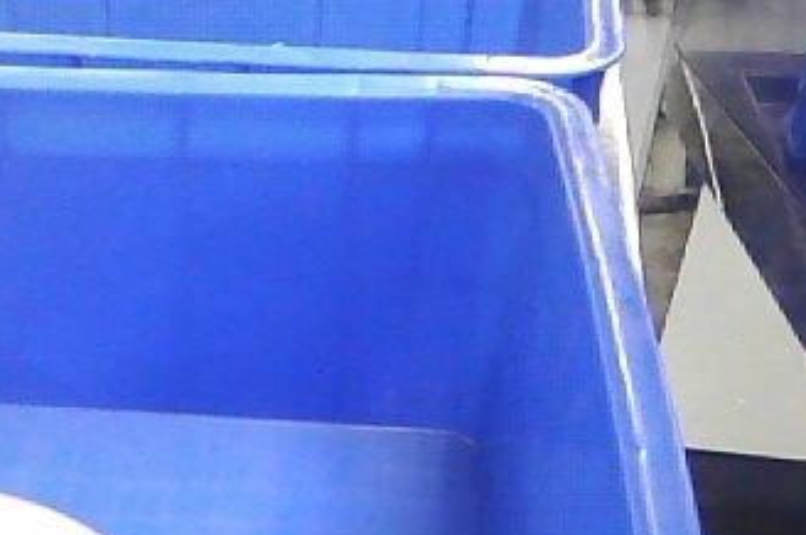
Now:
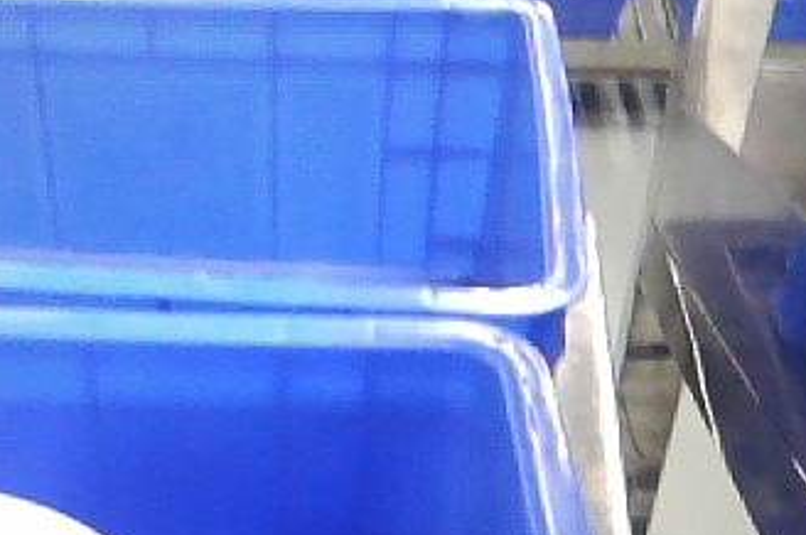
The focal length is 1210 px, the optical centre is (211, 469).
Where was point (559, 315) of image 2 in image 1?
[597, 76]
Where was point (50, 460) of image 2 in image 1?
[141, 211]
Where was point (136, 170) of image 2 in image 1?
out of view
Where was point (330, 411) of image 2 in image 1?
[394, 160]
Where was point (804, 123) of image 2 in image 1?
out of view
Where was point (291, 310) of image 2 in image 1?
[360, 72]
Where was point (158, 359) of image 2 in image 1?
[243, 111]
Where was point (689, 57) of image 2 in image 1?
out of view
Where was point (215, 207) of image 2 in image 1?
[262, 32]
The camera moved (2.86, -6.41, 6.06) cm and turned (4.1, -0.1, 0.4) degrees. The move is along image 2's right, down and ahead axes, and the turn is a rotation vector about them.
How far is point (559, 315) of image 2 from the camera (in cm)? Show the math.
Same point in image 1: (597, 76)
Lens distortion: small
Without the rotation = (597, 76) rotated by (-4.1, 0.1, -0.4) degrees = (589, 167)
Shift in y = 167 − 315 = -148 px
Pixels from centre = 167 − 469 = -302 px
Depth = (focal length × move down − pixels from centre × move ahead) ÷ shift = (1210 × (-6.41) − (-302) × 6.06) ÷ (-148) = (-7756.1 − (-1830.12)) ÷ (-148) = -5925.98 ÷ (-148) = 40.0 cm
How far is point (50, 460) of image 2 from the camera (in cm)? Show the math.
Same point in image 1: (141, 211)
Lens distortion: small
Without the rotation = (141, 211) rotated by (-4.1, 0.1, -0.4) degrees = (143, 301)
Shift in y = 301 − 460 = -159 px
Pixels from centre = 301 − 469 = -168 px
Depth = (focal length × move down − pixels from centre × move ahead) ÷ shift = (1210 × (-6.41) − (-168) × 6.06) ÷ (-159) = (-7756.1 − (-1018.08)) ÷ (-159) = -6738.02 ÷ (-159) = 42.4 cm
